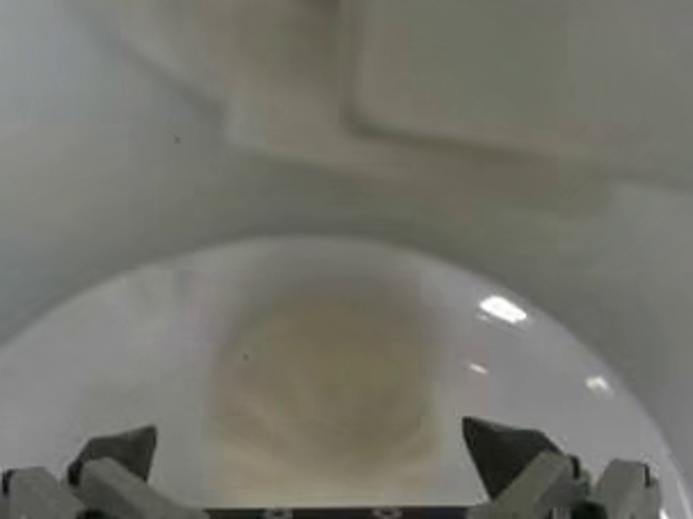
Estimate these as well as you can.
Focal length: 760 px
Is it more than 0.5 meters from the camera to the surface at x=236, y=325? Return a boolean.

false

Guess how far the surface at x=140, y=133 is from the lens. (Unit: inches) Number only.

10.3

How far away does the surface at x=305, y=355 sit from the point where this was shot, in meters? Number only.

0.260

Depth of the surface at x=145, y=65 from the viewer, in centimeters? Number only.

26.4

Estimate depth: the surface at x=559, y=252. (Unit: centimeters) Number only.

30.3

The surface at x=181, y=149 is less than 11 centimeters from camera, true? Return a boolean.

false

